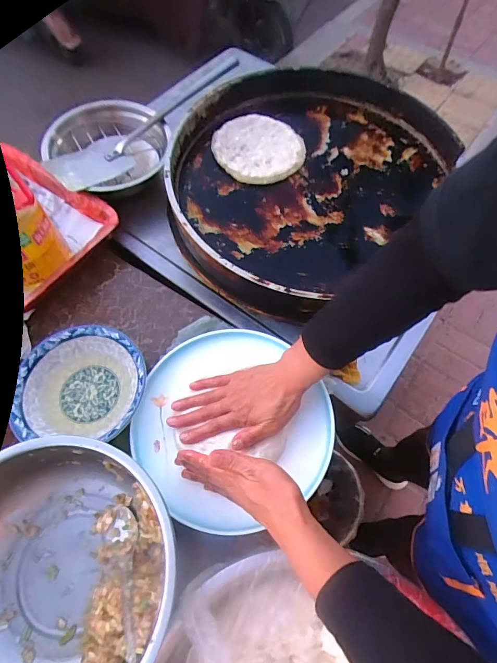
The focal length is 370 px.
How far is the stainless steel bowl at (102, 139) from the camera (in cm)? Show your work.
Edges: (41, 144), (168, 144)
Actual span ≈ 23.4 cm
Span in pixels = 168 - 41 = 127 px
Depth = focal length * actual span / span in pixels = 370 * 23.4 / 127 = 68.2 cm
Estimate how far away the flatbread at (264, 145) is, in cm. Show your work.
Edges: (210, 149), (306, 149)
Actual span ≈ 18.6 cm
Span in pixels = 306 - 210 = 96 px
Depth = focal length * actual span / span in pixels = 370 * 18.6 / 96 = 71.7 cm
